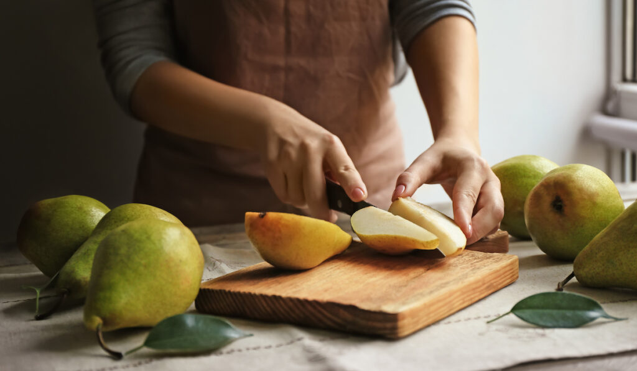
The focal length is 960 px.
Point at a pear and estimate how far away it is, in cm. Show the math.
Position in the image: (88, 249)
Edges: (35, 314), (149, 205)
Size in pixels = sqrt((149 - 35)**2 + (314 - 205)**2) = 158 px
Real size ~ 12.7 cm
Depth = focal length * real size / size in pixels = 960 * 12.7 / 158 = 77.2 cm
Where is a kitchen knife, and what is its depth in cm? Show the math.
Position in the image: (353, 207)
Edges: (326, 189), (445, 256)
Size in pixels = sqrt((445 - 326)**2 + (256 - 189)**2) = 137 px
Real size ~ 13.2 cm
Depth = focal length * real size / size in pixels = 960 * 13.2 / 137 = 92.5 cm
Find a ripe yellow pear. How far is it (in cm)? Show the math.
Position in the image: (142, 274)
Edges: (84, 322), (193, 235)
Size in pixels = sqrt((193 - 84)**2 + (322 - 235)**2) = 139 px
Real size ~ 9.9 cm
Depth = focal length * real size / size in pixels = 960 * 9.9 / 139 = 68.4 cm
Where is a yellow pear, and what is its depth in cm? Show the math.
Position in the image: (295, 239)
Edges: (245, 232), (347, 247)
Size in pixels = sqrt((347 - 245)**2 + (247 - 232)**2) = 103 px
Real size ~ 8.2 cm
Depth = focal length * real size / size in pixels = 960 * 8.2 / 103 = 76.4 cm
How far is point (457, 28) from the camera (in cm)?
114.4
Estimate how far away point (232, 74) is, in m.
1.21
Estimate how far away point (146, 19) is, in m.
1.18
